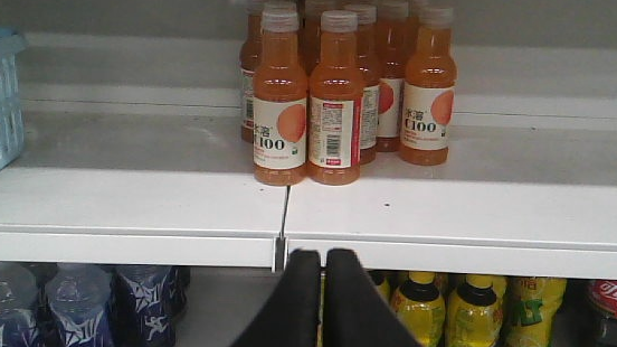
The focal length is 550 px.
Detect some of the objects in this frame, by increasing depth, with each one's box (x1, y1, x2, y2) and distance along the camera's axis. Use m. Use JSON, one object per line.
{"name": "orange juice bottle", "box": [254, 9, 307, 186], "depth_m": 0.599}
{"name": "orange juice bottle", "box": [307, 10, 364, 185], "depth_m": 0.607}
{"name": "orange juice bottle", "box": [344, 4, 381, 165], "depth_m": 0.647}
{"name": "orange juice bottle", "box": [399, 7, 457, 166], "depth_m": 0.669}
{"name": "orange juice bottle", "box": [376, 0, 409, 152], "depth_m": 0.697}

